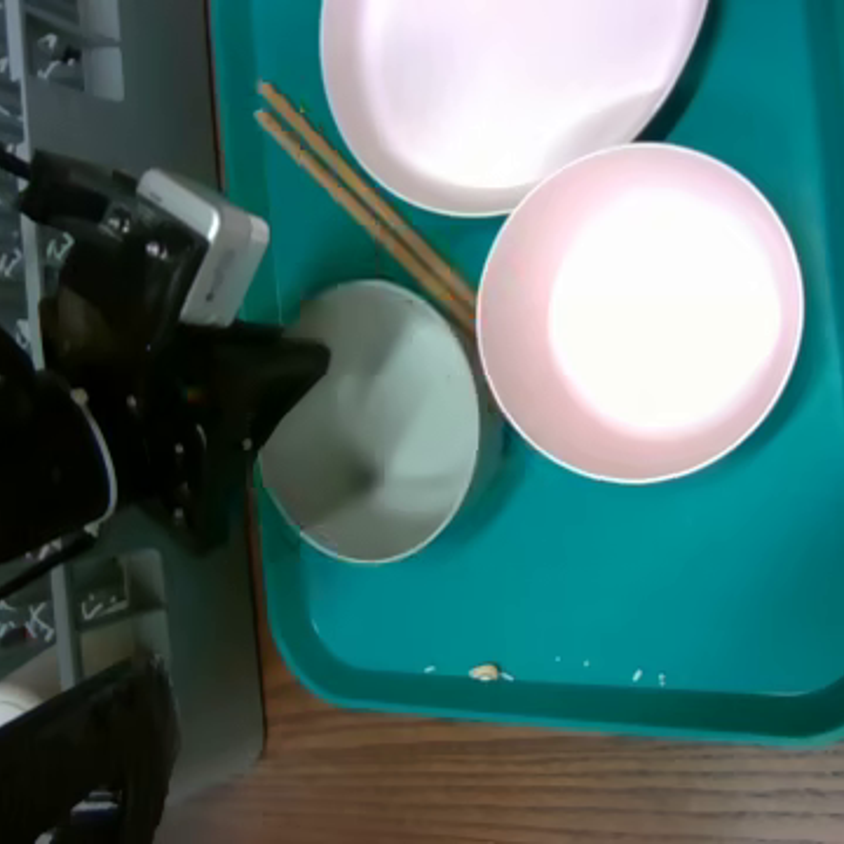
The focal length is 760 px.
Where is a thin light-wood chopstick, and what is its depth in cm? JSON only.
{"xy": [273, 94], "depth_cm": 39.8}
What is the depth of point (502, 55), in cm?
33.8
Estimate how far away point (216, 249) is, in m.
0.254
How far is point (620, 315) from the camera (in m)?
0.313
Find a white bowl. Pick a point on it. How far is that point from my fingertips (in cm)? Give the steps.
Where the fingertips would meet: at (516, 698), depth ≈ 9.5 cm
White bowl: at (643, 273), depth ≈ 30.8 cm
Ahead = object depth − fingertip depth = 30.8 − 9.5 = 21.3 cm
Right of the fingertips ≈ 5.1 cm
Down from the fingertips ≈ -9.4 cm
Total distance = √(ahead² + right² + down²) = √(21.3² + 5.1² + (-9.4)²) = 23.8 cm
